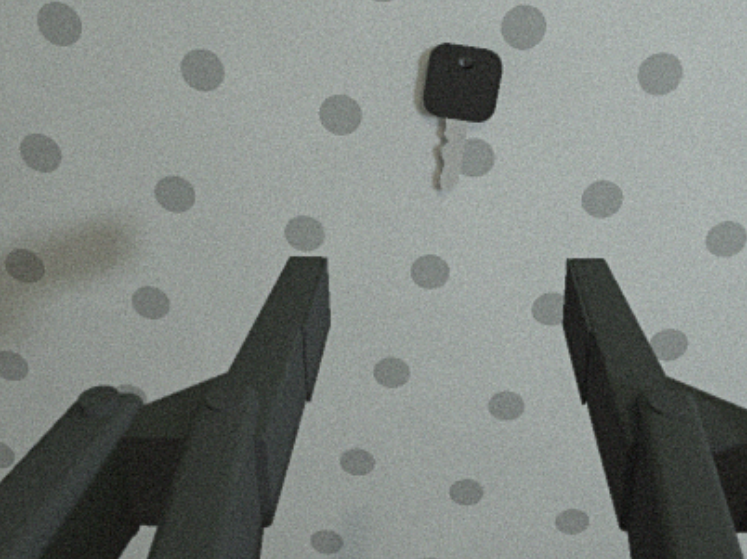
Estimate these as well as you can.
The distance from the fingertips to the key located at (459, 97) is 12.1 centimetres.
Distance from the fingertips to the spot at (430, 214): 13.3 centimetres.
